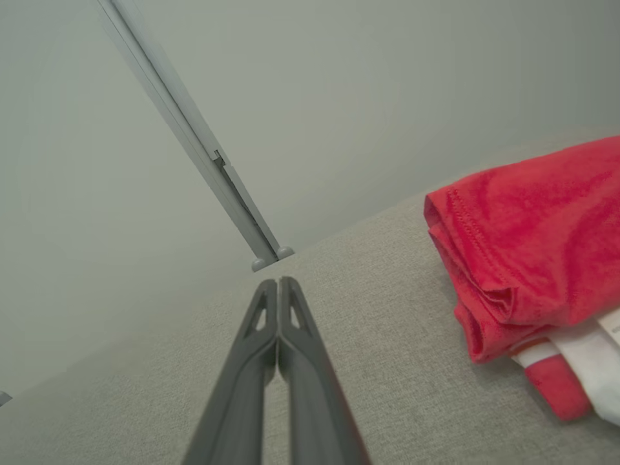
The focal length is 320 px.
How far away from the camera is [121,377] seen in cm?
36.8

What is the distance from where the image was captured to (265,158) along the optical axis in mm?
673

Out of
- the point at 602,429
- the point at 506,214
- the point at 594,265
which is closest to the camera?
the point at 602,429

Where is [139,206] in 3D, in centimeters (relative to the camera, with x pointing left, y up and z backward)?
(38.6, 5.9, -68.3)

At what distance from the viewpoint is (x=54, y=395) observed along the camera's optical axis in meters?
0.43

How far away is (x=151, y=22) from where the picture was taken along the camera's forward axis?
1.859ft

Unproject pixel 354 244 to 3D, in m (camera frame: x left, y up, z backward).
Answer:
(-0.049, -0.014, -0.373)

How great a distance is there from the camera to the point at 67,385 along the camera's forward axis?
442 millimetres

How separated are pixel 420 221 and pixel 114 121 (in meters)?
0.62

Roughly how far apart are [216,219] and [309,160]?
242 mm

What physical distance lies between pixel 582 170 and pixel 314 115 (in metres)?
0.52

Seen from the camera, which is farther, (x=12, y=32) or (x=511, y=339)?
(x=12, y=32)

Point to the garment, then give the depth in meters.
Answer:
(557, 232), 0.182 meters

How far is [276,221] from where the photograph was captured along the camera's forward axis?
0.73 metres

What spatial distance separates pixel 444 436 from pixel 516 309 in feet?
0.24

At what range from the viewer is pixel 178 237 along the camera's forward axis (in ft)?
2.35

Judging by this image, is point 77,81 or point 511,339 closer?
point 511,339

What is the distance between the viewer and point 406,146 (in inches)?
27.14
